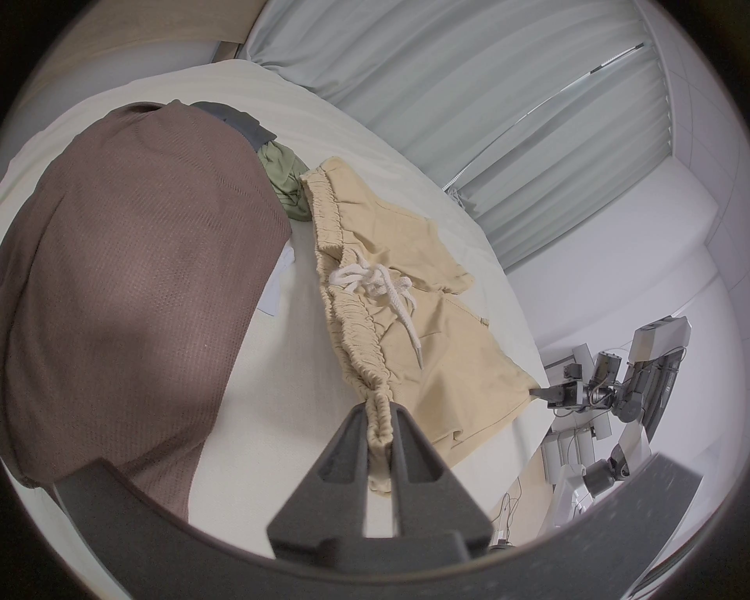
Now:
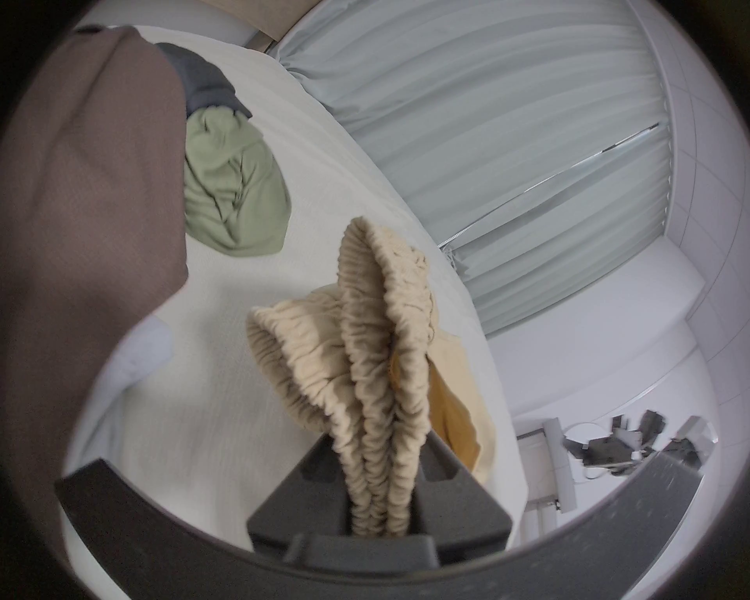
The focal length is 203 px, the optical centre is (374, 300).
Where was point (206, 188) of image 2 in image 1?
[283, 191]
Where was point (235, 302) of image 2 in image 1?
[311, 241]
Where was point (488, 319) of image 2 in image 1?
[504, 253]
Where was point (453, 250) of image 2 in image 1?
[458, 190]
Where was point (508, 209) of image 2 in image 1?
[502, 143]
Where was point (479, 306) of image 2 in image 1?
[493, 242]
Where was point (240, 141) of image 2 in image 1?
[288, 162]
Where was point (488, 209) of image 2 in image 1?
[483, 146]
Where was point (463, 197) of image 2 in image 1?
[456, 139]
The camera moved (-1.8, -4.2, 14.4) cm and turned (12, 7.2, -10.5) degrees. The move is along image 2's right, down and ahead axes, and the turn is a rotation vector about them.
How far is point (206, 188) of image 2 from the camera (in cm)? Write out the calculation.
In image 1: (283, 191)
Lens distortion: too large to triangulate
Depth: about 9.1 cm
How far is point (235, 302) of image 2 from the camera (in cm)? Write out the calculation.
In image 1: (311, 241)
Lens distortion: too large to triangulate
Depth: about 11.1 cm
